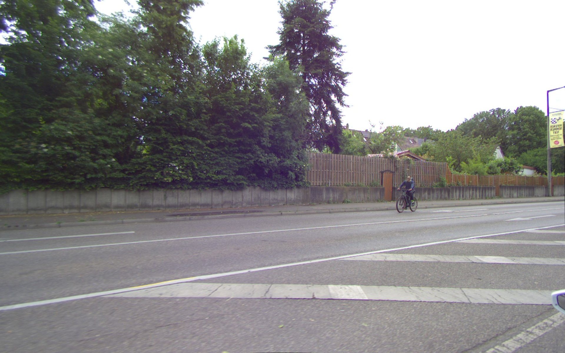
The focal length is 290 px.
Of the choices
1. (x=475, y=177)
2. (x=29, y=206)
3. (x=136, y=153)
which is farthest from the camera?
(x=475, y=177)

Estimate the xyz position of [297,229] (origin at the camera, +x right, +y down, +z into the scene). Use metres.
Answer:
(0.35, 1.37, 8.10)

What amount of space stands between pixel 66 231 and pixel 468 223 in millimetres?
12144

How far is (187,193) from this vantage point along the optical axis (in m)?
12.7

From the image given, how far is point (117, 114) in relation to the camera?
1073 cm

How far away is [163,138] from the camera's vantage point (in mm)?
11425

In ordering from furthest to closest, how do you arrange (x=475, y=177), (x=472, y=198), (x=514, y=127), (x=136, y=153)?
1. (x=514, y=127)
2. (x=475, y=177)
3. (x=472, y=198)
4. (x=136, y=153)

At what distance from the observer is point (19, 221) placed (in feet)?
26.0

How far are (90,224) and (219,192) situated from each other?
19.4 feet

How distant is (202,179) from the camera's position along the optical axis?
1286cm

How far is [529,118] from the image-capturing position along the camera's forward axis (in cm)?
7455

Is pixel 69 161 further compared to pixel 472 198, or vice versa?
pixel 472 198

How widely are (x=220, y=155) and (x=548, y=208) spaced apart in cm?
1840

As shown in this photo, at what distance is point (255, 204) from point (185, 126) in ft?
15.3

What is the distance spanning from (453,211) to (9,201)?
58.3 feet

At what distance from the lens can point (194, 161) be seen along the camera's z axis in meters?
12.2

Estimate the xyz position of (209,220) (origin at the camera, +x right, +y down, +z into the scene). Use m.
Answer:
(-2.45, 1.32, 9.39)

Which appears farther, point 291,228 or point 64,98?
point 64,98

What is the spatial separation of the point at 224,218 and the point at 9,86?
816 centimetres

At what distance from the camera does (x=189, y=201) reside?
1271 cm

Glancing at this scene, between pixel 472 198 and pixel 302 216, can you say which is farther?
pixel 472 198

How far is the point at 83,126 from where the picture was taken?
9.92 metres

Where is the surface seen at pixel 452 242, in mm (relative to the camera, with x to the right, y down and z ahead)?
(3877, 1428, 6705)
